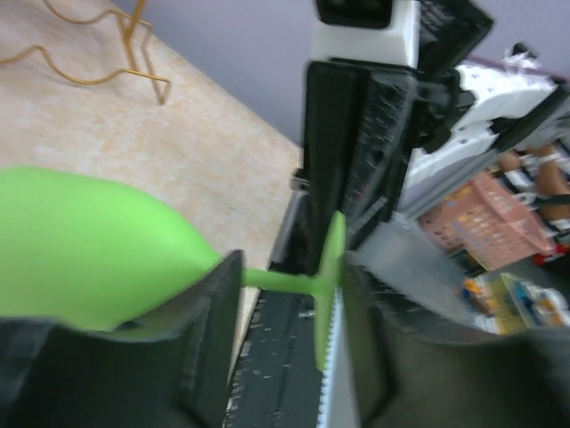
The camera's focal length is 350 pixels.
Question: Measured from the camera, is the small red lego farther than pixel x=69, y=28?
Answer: I don't see the small red lego anywhere in the frame.

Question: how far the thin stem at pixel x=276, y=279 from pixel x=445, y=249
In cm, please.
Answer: ~82.1 cm

